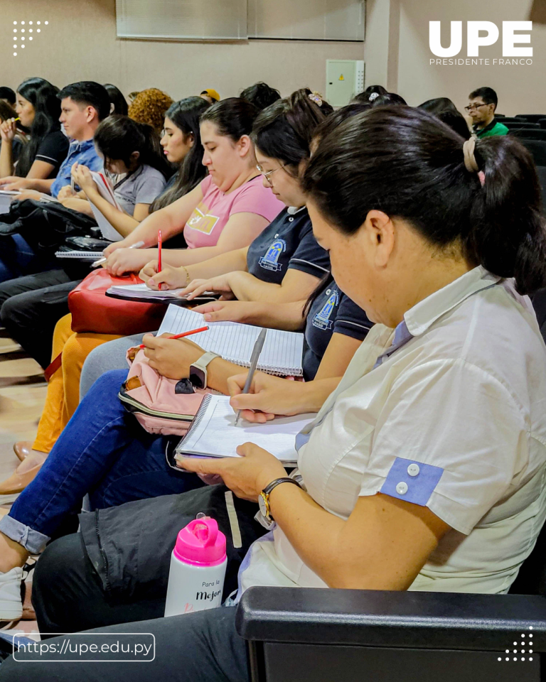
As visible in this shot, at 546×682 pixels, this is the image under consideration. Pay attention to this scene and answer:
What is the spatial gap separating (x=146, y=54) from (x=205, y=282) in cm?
677

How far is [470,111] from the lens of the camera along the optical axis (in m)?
5.91

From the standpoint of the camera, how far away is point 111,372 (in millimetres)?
1574

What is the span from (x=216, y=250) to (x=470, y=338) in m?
1.65

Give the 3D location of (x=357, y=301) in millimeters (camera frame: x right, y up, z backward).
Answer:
(120, 56, -970)

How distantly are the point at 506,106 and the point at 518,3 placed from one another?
111cm

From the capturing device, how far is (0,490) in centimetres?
199

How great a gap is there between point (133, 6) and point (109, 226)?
595cm

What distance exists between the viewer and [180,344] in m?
1.56

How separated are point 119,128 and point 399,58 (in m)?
5.43

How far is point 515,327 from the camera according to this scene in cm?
81

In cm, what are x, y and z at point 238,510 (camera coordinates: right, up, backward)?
(-6, -29, -119)

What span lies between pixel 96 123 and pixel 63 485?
278cm

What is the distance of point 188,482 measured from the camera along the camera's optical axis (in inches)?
56.1

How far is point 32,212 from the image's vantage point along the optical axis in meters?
3.04

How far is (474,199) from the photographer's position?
840 mm

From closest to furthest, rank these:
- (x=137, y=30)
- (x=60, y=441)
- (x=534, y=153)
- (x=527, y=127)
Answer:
(x=60, y=441), (x=534, y=153), (x=527, y=127), (x=137, y=30)

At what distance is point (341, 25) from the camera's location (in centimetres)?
820

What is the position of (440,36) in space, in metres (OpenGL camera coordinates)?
(1.78, 3.25, -7.30)

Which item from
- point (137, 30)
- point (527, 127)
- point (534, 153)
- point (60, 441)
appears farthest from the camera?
point (137, 30)

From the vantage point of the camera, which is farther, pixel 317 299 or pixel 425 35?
pixel 425 35

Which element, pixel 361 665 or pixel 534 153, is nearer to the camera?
pixel 361 665
